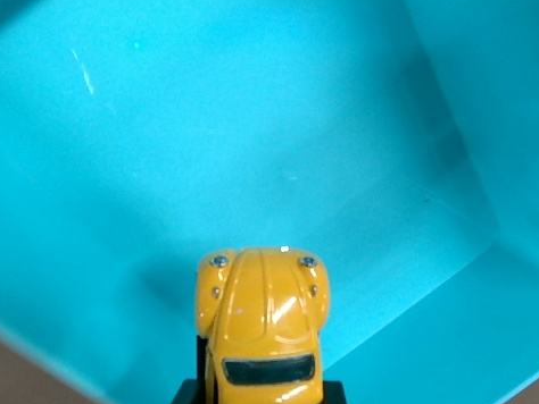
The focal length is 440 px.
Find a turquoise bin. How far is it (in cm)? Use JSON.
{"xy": [396, 125], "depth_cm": 28.0}
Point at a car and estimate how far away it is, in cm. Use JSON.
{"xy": [262, 297], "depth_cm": 14.9}
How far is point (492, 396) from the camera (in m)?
0.267
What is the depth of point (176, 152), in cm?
24.8
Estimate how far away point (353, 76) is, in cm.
25.9
